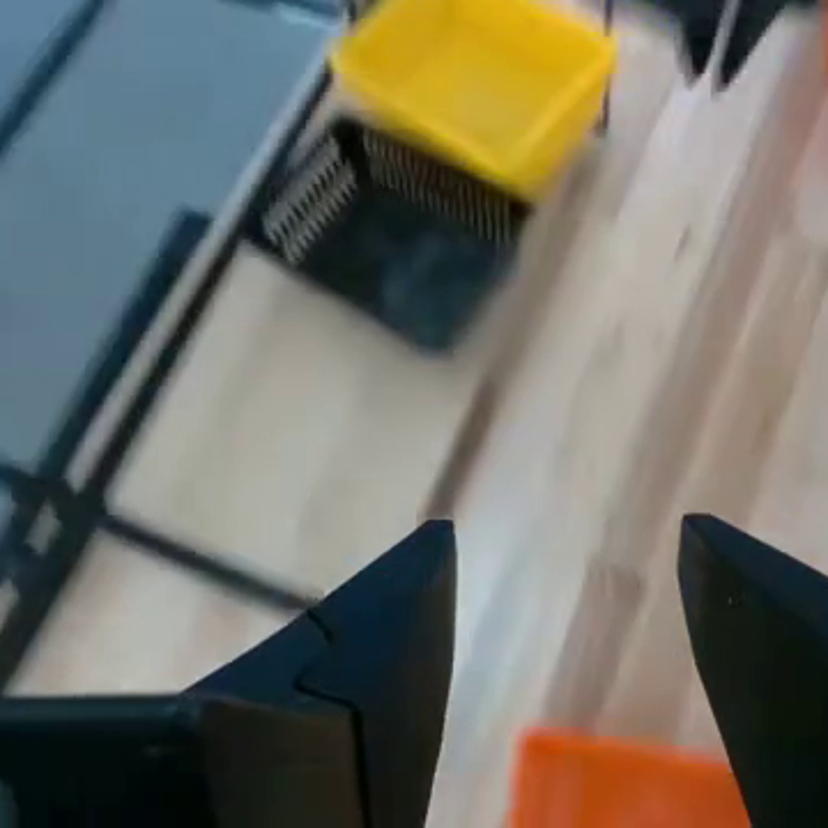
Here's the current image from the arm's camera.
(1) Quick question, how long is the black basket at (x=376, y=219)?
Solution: 15.6 centimeters.
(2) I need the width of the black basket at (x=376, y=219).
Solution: 10.9 centimeters.
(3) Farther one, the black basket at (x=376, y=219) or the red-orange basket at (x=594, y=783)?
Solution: The black basket.
